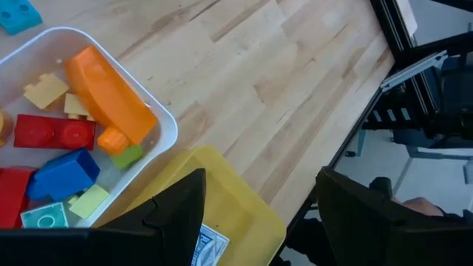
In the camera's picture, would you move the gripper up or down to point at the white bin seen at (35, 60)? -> Nudge it up.
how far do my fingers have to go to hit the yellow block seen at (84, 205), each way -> Shift 164mm left, 91mm down and 101mm forward.
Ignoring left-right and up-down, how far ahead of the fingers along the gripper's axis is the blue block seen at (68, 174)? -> 98mm.
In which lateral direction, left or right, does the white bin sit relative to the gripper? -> That's left.
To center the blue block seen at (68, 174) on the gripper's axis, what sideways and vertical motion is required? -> Move 169mm left and 55mm down.
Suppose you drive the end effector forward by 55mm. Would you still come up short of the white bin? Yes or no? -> Yes.
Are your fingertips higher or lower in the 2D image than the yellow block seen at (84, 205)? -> In the 2D image, the fingertips appear higher than the yellow block seen at (84, 205).
